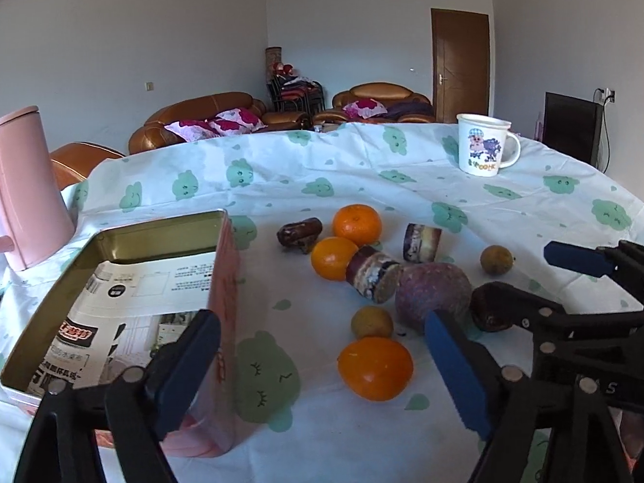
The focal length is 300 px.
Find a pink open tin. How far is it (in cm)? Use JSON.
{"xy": [146, 290], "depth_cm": 22.9}
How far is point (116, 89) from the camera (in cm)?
198.8
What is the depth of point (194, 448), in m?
0.104
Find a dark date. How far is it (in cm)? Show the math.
Pixel: (299, 234)
Edge pixels: (279, 243), (321, 233)
Span in the image = sqrt((321 - 279)^2 + (243 - 233)^2) = 43 px
Real span: about 4.0 cm
Depth = focal length * real span / span in the image = 300 * 4.0 / 43 = 27.9 cm
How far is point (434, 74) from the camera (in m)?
3.716
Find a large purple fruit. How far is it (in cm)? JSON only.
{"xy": [433, 290], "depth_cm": 16.1}
